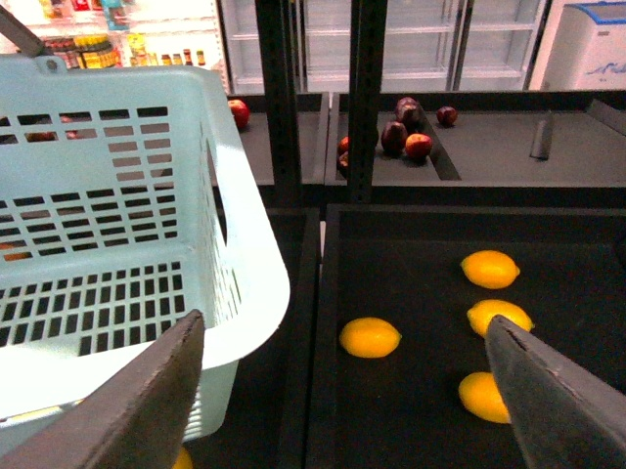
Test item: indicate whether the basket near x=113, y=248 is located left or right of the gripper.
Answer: left
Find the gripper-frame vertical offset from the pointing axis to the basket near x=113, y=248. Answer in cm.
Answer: The gripper should go 14.4 cm down.
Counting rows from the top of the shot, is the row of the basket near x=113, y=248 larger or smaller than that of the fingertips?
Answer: The row number is smaller for the basket near x=113, y=248.
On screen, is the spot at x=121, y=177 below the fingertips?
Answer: No.
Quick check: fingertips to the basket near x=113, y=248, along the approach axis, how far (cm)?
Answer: 27.2 cm from the fingertips.
